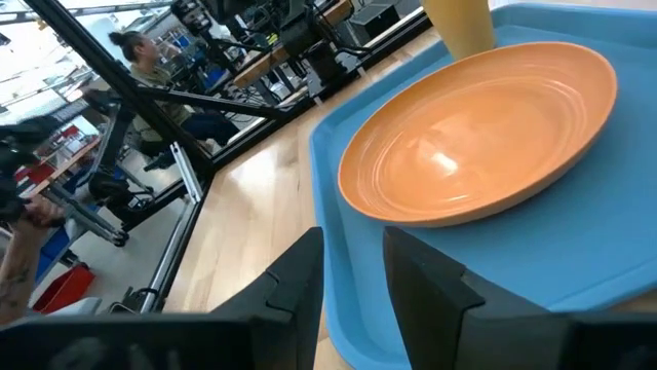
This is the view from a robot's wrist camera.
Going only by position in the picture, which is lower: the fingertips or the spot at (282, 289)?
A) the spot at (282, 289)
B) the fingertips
A) the spot at (282, 289)
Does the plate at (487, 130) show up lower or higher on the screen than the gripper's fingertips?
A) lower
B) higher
B) higher
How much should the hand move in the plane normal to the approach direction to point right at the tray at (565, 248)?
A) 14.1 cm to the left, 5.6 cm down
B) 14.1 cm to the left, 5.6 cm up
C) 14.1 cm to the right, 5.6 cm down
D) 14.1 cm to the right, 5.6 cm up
C) 14.1 cm to the right, 5.6 cm down
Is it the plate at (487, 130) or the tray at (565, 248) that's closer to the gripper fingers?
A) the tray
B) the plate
A) the tray
